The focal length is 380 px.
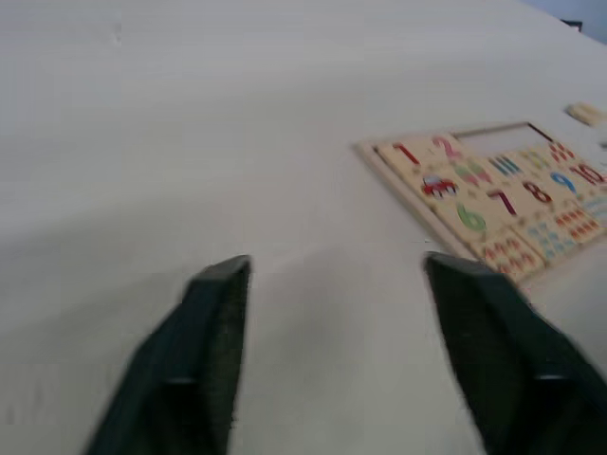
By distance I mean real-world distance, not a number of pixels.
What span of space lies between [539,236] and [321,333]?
153 mm

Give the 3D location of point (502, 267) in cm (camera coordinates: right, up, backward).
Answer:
(10.1, -2.0, -18.8)

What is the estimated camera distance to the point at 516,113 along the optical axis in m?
0.332

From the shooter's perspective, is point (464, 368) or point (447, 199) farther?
point (447, 199)

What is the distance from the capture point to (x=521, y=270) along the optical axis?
0.190m

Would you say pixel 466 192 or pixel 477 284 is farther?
pixel 466 192

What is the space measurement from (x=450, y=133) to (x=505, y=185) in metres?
0.058

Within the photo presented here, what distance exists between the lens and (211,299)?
7.0 centimetres

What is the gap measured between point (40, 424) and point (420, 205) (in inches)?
7.26

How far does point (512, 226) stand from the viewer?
0.694 ft

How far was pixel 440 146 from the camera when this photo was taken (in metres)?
0.253

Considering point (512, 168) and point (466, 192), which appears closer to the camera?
point (466, 192)

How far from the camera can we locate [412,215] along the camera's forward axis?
0.656 feet

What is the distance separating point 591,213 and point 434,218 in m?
0.127

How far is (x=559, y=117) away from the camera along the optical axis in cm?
35.3

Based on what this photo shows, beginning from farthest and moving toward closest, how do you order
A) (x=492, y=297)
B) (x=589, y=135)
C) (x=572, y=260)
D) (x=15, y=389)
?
1. (x=589, y=135)
2. (x=572, y=260)
3. (x=15, y=389)
4. (x=492, y=297)

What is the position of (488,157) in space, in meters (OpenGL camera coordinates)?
(0.131, 0.050, -0.260)

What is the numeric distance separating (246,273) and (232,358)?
22mm

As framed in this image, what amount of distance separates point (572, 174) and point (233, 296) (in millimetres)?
296

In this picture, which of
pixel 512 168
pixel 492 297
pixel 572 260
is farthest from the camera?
pixel 512 168

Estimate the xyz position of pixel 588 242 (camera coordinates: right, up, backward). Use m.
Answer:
(0.172, -0.008, -0.222)

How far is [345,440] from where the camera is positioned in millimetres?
112

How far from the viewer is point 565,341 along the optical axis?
0.203 ft
